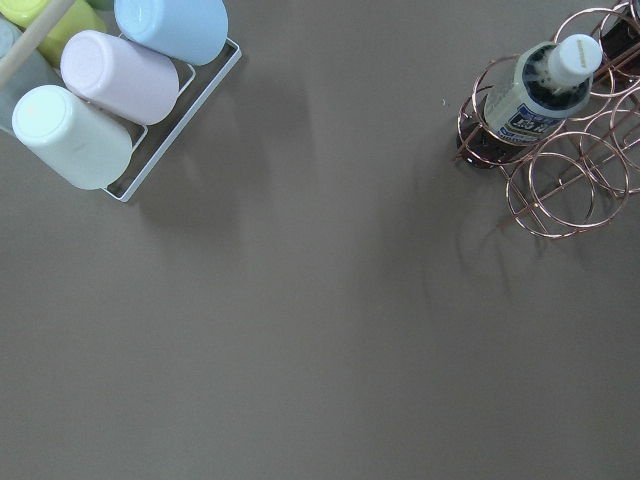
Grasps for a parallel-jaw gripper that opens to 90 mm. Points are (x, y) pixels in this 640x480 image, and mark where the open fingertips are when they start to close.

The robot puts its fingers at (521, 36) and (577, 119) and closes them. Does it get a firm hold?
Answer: Yes

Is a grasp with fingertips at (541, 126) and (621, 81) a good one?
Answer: No

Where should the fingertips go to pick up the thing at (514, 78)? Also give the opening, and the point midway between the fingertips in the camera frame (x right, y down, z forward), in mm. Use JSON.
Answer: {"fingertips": [[522, 32], [582, 119]], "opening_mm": 80, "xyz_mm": [172, -124, 345]}

